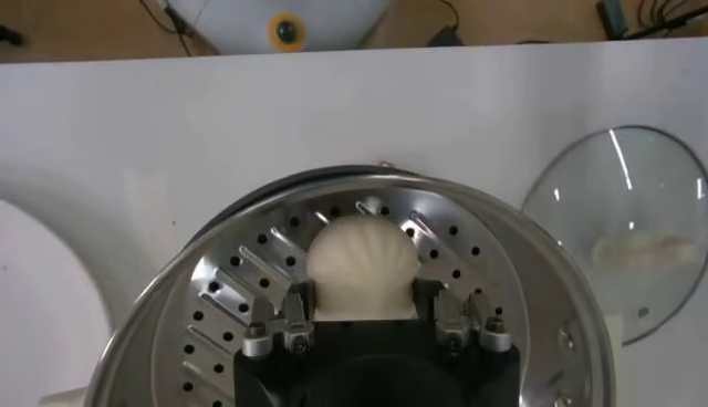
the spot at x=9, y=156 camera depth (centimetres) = 34
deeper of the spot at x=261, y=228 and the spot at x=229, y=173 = spot at x=229, y=173
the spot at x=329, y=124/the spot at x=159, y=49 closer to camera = spot at x=329, y=124
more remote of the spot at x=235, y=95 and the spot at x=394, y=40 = spot at x=394, y=40
